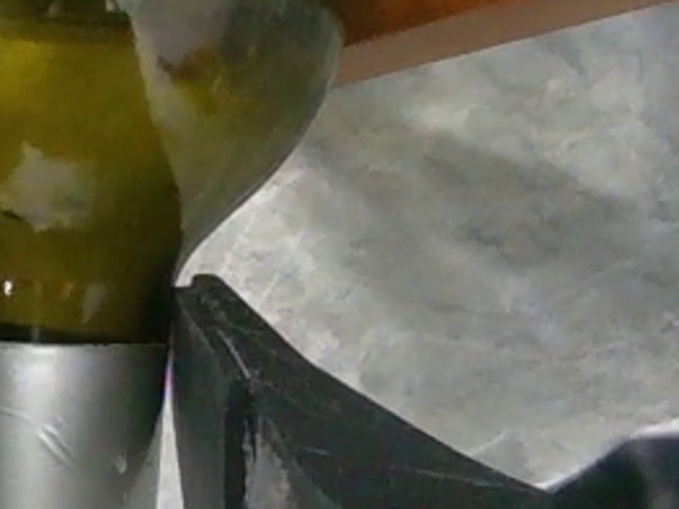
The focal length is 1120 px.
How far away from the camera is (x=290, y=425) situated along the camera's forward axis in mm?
93

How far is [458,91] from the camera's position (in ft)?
0.73

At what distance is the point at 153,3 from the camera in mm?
124

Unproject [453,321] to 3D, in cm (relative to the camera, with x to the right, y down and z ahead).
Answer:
(2.0, 1.2, 22.3)

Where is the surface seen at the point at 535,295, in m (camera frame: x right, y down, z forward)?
(0.034, 0.007, 0.221)

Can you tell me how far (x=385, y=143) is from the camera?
0.23 meters

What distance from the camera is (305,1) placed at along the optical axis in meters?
0.14

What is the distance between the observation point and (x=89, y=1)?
0.12m

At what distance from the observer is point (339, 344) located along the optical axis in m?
0.23

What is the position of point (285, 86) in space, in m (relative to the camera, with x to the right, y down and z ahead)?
(-0.007, -0.020, 0.138)

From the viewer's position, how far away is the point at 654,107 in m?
0.22

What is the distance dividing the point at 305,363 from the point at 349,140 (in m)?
0.12

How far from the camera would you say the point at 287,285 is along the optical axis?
22.8 centimetres
